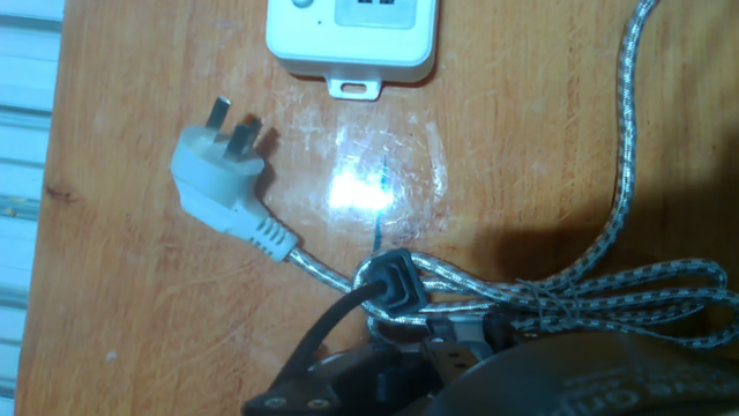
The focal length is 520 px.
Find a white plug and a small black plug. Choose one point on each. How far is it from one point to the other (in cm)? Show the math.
White plug: pixel (216, 166), depth ≈ 21.7 cm
Small black plug: pixel (404, 299), depth ≈ 21.1 cm
Gap in the image plane ≈ 9.5 cm
Depth gap = 21.7 − 21.1 = 0.6 cm
Total distance = √(gap in the image plane² + depth gap²) = √(9.5² + 0.6²) = 9.5 cm
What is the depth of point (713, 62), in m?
0.233
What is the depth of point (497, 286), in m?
0.225
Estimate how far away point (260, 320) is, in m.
0.249
